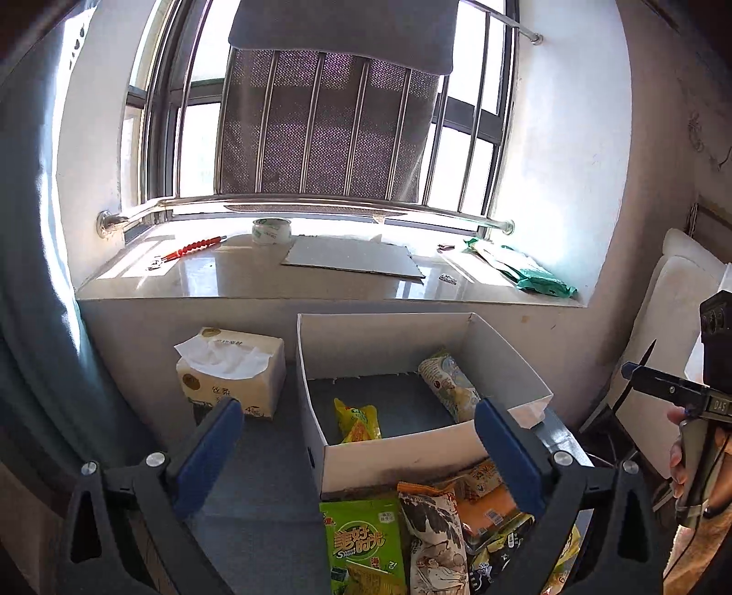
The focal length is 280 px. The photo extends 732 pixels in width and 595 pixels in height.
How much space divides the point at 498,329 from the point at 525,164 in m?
0.696

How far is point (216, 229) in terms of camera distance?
686 mm

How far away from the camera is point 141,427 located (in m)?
0.456

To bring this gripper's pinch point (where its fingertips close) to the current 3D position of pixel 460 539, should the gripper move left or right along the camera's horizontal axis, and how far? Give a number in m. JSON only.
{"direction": "right", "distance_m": 0.093}

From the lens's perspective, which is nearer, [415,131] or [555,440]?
[555,440]

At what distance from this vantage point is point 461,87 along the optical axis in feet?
2.164

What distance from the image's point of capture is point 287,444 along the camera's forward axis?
324 mm

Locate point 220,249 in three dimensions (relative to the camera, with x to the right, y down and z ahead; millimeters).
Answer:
(-313, -150, 560)

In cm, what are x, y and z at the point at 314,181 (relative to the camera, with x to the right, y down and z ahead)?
(-13.4, -39.0, 73.6)

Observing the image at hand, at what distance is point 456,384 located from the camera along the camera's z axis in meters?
0.377

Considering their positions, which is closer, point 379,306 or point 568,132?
point 379,306

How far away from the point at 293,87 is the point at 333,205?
38.4cm

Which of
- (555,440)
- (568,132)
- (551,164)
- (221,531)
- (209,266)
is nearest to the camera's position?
(221,531)

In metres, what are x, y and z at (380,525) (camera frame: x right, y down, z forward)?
(0.020, 0.202, 0.218)

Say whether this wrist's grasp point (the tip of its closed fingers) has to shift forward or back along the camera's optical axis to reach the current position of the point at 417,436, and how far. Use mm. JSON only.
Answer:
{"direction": "forward", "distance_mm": 95}

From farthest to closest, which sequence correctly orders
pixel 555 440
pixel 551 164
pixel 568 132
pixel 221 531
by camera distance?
pixel 551 164, pixel 568 132, pixel 555 440, pixel 221 531

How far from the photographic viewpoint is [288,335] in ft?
1.422

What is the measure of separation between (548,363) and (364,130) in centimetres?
85.4

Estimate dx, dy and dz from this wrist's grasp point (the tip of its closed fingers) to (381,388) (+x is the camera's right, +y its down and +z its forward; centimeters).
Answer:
(3.4, 7.9, 30.5)

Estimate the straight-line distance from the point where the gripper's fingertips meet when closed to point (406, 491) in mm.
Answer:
166

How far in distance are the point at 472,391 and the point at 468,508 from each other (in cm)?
16.7

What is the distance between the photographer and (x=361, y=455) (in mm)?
220

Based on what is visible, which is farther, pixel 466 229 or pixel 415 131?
pixel 466 229

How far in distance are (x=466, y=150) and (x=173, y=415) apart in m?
1.085

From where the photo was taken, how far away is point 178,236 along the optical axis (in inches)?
24.15

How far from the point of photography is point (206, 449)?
0.074 m

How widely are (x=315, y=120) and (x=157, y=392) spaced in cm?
77.3
